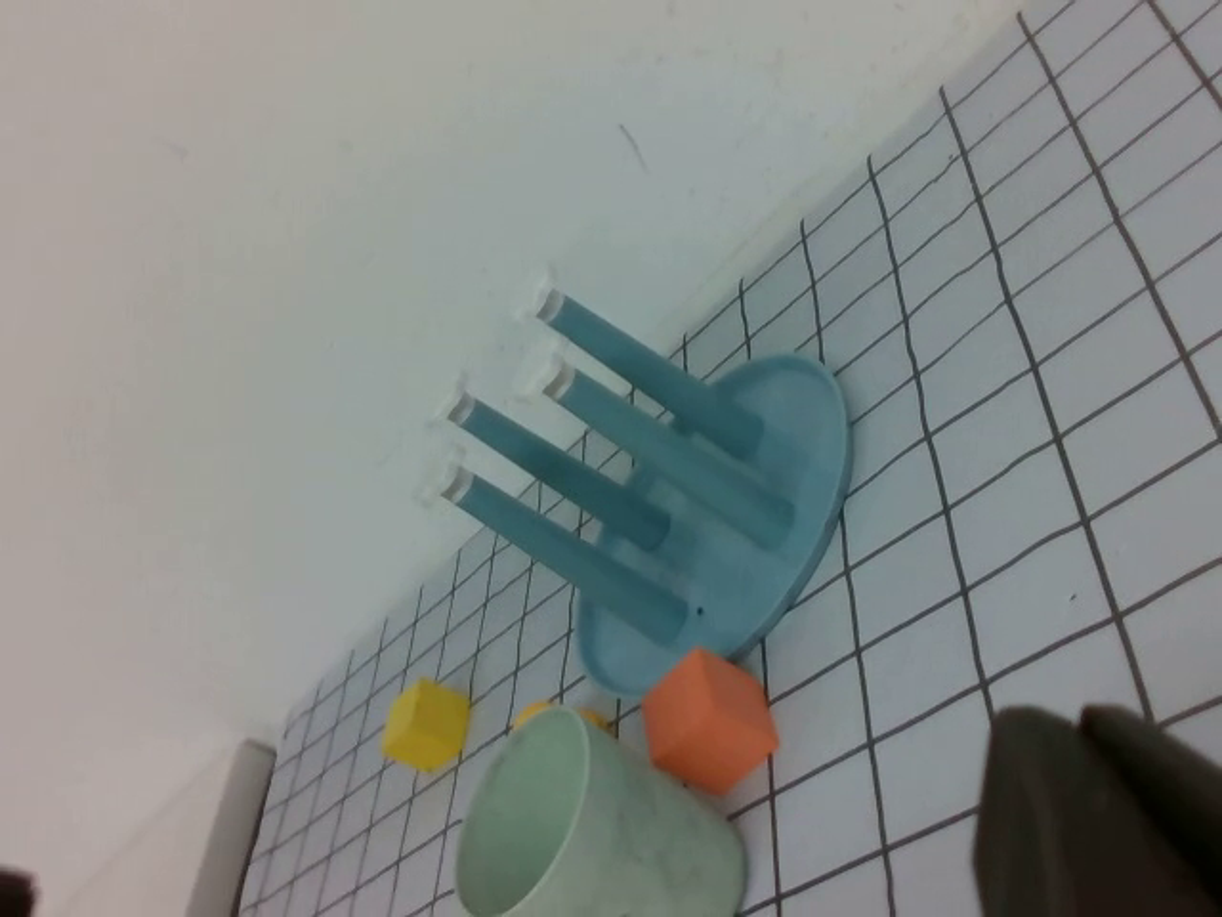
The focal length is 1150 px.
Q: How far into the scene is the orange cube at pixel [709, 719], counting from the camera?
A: roughly 16 in
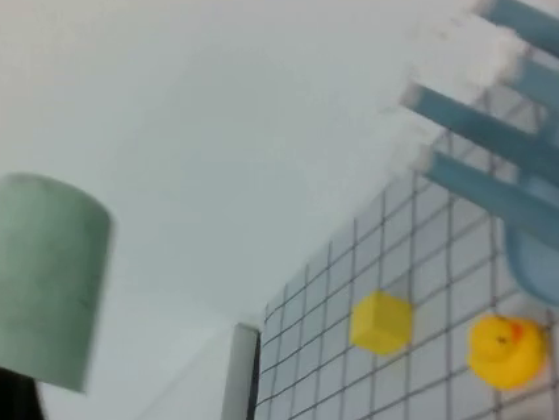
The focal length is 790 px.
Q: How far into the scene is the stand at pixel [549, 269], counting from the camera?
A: roughly 19 in
